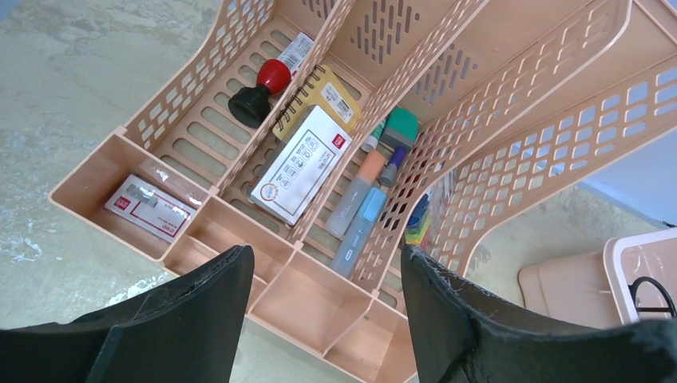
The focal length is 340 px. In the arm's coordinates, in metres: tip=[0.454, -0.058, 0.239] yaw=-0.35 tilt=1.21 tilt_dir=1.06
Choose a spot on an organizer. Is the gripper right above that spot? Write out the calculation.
Organizer: at (534, 81)
Spot straight below the gripper: (247, 290)
Gap right in the image ≈ 0.179 m
Gap up in the image ≈ 0.152 m
Image right, in the arm's axes = (cos(yaw), sin(yaw)) = (cos(-0.35), sin(-0.35)) = (0.939, -0.343)
Image up, in the arm's axes = (-sin(yaw), cos(yaw)) = (0.343, 0.939)
Move = gap right × image right + gap up × image up = 0.179 × (0.939, -0.343) + 0.152 × (0.343, 0.939) = (0.220, 0.081) m
Target = tip + move = (0.454, -0.058) + (0.220, 0.081) = (0.674, 0.023) m
Length of the move = √(0.220² + 0.081²) = 0.234 m
Lined up (within 0.02 m)? 0.234 ≥ 0.02, so no
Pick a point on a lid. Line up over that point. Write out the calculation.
Lid: at (374, 161)
Spot straight below the gripper: (247, 290)
Gap right in the image ≈ 0.131 m
Gap up in the image ≈ 0.152 m
Image right, in the arm's axes = (cos(yaw), sin(yaw)) = (cos(-0.35), sin(-0.35)) = (0.939, -0.343)
Image up, in the arm's axes = (-sin(yaw), cos(yaw)) = (0.343, 0.939)
Move = gap right × image right + gap up × image up = 0.131 × (0.939, -0.343) + 0.152 × (0.343, 0.939) = (0.175, 0.098) m
Target = tip + move = (0.454, -0.058) + (0.175, 0.098) = (0.629, 0.040) m
Length of the move = √(0.175² + 0.098²) = 0.201 m
Lined up before moving (within 0.02 m)? 0.201 ≥ 0.02, so no
